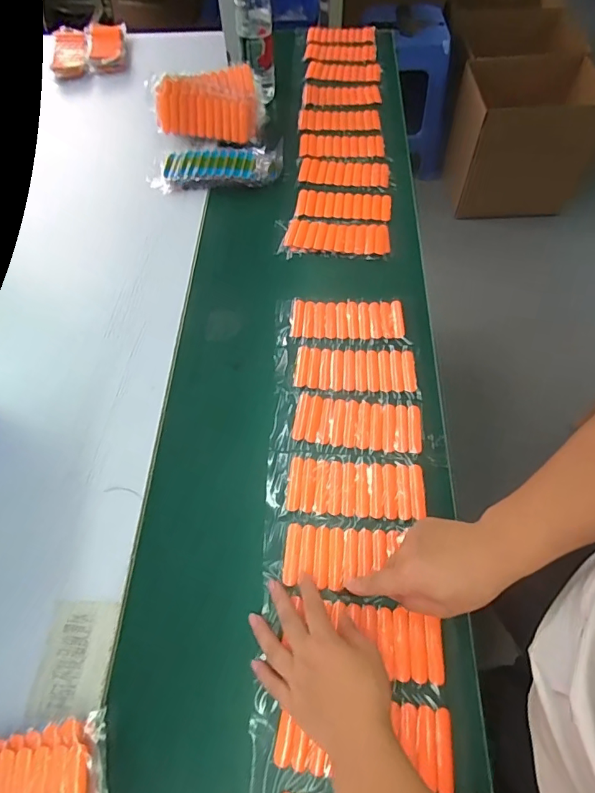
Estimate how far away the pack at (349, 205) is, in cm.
76.6
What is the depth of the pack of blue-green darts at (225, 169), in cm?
79.8
